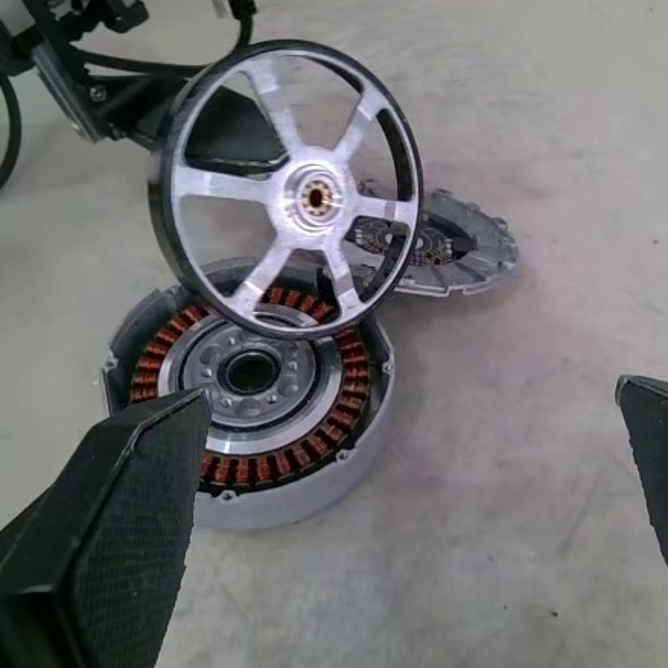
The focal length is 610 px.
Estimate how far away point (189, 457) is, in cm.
9.2
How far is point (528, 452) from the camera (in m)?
0.200
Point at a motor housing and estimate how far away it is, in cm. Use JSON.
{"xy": [248, 391], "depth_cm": 19.1}
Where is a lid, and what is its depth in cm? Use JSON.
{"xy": [454, 257], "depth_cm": 23.2}
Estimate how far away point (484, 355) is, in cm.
22.1
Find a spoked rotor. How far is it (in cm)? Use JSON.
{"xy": [285, 187], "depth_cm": 16.6}
